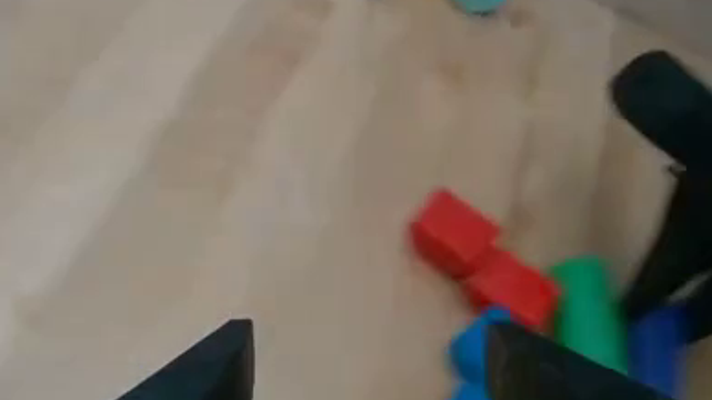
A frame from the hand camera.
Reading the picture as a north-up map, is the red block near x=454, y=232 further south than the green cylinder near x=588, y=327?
no
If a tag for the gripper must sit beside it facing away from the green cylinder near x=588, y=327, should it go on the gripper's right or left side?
left
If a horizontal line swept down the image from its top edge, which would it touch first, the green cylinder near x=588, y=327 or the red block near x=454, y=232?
the red block
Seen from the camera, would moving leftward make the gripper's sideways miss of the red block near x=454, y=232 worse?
yes
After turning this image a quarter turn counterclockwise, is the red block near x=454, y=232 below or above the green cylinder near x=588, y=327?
below
